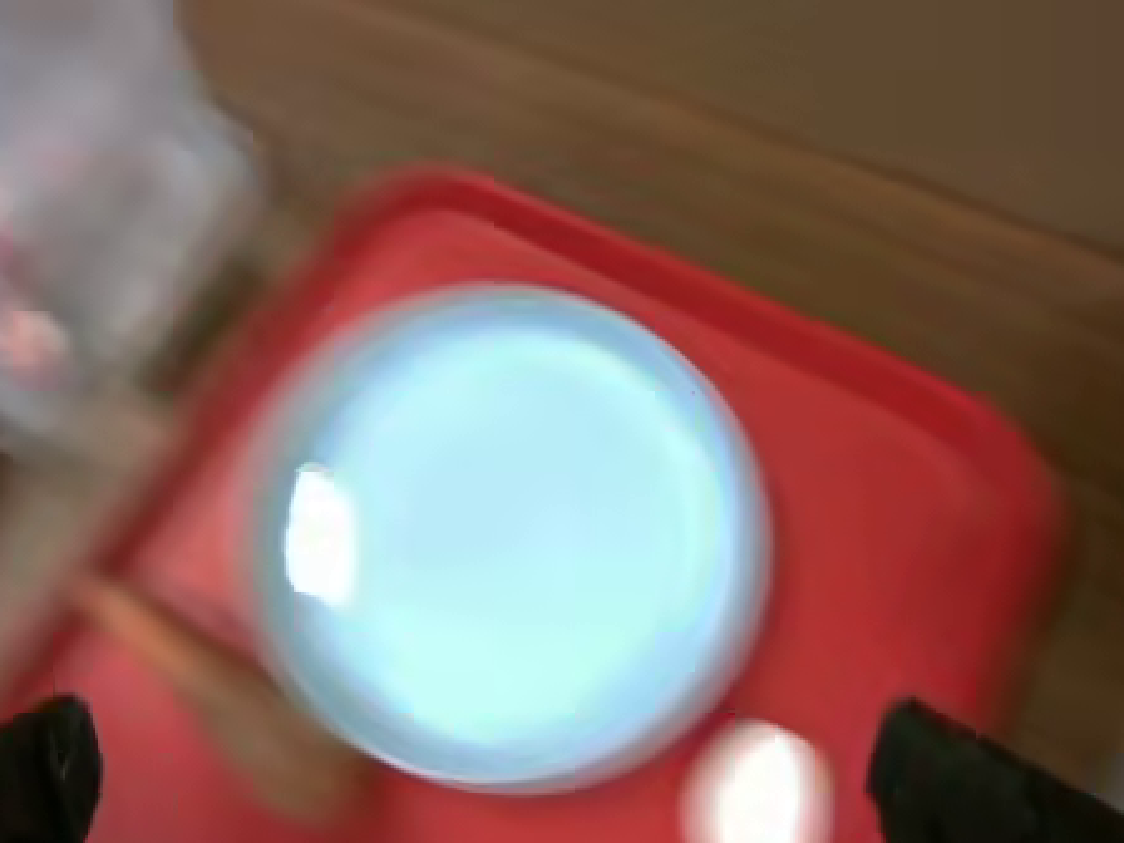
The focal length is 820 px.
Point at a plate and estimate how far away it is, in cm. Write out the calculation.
Location: (508, 533)
Opposite edges: (257, 539), (763, 539)
Size in the image = 763 − 257 = 506 px
Actual size ≈ 19.1 cm
Distance = focal length × actual size ÷ size in the image = 820 × 19.1 ÷ 506 = 31.0 cm
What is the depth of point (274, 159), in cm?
39.2
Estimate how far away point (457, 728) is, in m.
0.28
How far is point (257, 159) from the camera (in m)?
0.39
